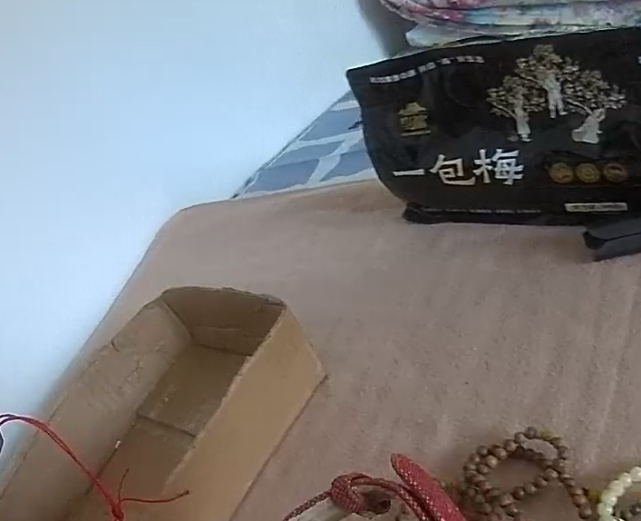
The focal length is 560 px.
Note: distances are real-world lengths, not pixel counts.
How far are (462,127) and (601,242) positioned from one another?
0.137m

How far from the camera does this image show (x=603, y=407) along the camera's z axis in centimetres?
26.3

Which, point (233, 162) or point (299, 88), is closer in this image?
point (233, 162)

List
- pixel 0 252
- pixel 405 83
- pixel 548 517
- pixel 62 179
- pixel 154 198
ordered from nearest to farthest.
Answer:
pixel 548 517 → pixel 405 83 → pixel 0 252 → pixel 62 179 → pixel 154 198

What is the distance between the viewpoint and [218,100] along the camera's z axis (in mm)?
805

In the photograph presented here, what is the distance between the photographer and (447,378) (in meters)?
0.329

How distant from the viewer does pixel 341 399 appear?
354mm

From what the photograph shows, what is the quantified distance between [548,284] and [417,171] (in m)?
0.147

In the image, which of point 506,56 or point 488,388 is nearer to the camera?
point 488,388

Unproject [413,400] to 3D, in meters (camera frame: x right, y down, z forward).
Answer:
(0.056, 0.085, 0.327)

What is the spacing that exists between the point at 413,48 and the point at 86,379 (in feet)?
3.347

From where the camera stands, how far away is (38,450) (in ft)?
1.247

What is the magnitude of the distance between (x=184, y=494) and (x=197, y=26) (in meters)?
0.686

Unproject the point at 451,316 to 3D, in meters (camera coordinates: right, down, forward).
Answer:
(0.089, 0.038, 0.375)

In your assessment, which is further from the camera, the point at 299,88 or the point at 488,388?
the point at 299,88

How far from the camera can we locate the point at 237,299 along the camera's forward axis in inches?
15.64

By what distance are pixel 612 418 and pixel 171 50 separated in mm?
714

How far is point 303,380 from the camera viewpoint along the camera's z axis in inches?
14.16

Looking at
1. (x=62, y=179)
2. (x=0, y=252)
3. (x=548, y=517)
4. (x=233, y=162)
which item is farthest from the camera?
(x=233, y=162)

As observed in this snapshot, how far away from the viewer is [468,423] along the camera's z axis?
294 millimetres

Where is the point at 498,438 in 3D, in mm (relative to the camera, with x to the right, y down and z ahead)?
(95, 95, 278)

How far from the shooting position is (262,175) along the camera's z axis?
810mm

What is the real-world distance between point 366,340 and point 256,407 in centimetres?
10.3
